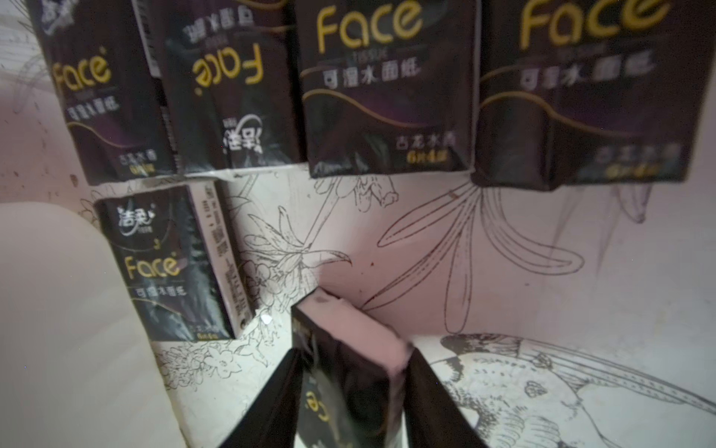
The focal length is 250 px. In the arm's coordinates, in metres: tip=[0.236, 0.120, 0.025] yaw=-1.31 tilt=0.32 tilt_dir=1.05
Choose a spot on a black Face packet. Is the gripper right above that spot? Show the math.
Black Face packet: pixel (348, 392)
Spot straight below the gripper: (353, 363)
Gap right in the image ≈ 0.001 m
Gap up in the image ≈ 0.000 m
Image right, in the arm's axes = (cos(yaw), sin(yaw)) = (cos(-1.31), sin(-1.31)) = (0.258, -0.966)
Image up, in the arm's axes = (-sin(yaw), cos(yaw)) = (0.966, 0.258)
Move = gap right * image right + gap up * image up = 0.001 * (0.258, -0.966) + 0.000 * (0.966, 0.258) = (0.000, -0.001) m
Target = tip + move = (0.236, 0.120) + (0.000, -0.001) = (0.236, 0.119) m
Distance to move = sqrt(0.000^2 + (-0.001)^2) = 0.001 m
Lined up (within 0.02 m)? 0.001 < 0.02, so yes
